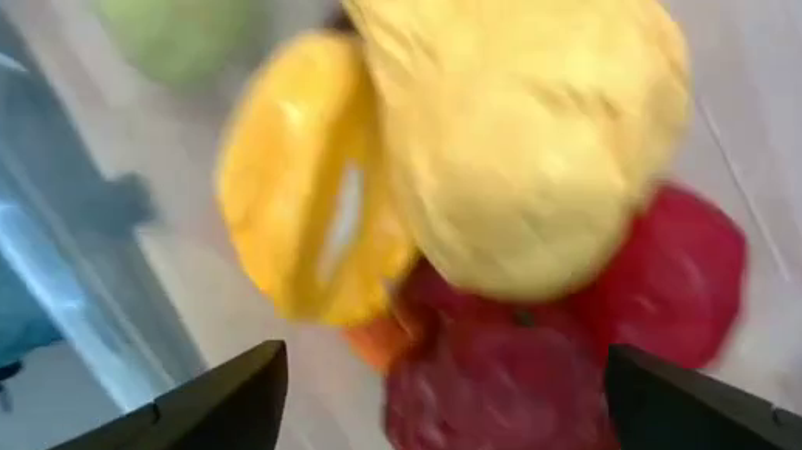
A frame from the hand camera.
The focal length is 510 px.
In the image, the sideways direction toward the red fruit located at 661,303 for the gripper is right.
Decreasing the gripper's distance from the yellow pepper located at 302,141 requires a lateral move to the left.
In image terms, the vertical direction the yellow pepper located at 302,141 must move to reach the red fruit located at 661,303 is down.
